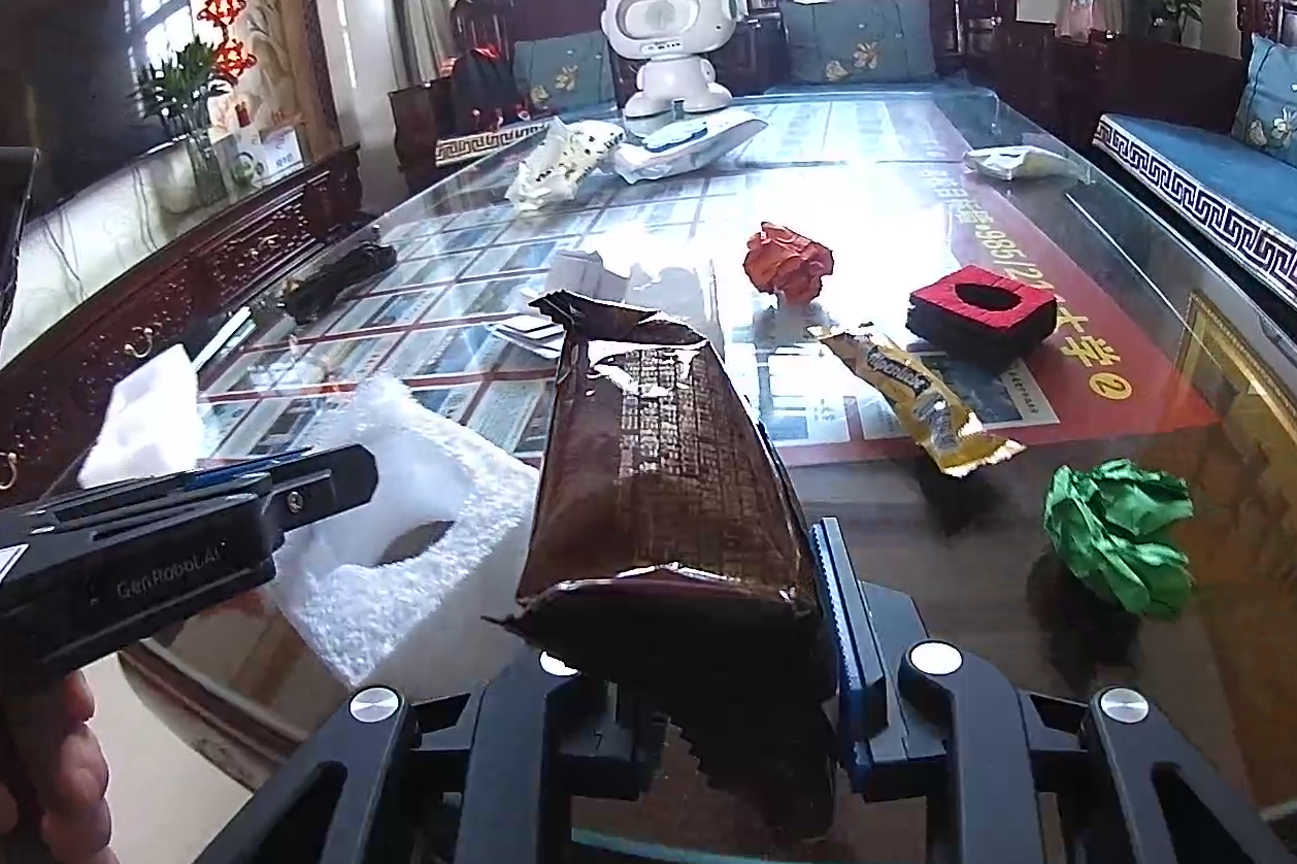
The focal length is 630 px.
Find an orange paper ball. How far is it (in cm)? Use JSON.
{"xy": [792, 263], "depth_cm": 38.1}
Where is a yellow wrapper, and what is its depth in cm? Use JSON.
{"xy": [916, 397], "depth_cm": 26.5}
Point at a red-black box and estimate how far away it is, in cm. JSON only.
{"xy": [983, 309], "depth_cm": 32.0}
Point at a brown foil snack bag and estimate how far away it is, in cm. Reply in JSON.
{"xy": [663, 485], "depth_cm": 7.8}
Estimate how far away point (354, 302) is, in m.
0.510
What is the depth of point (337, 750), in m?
0.055
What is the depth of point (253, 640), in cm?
20.0
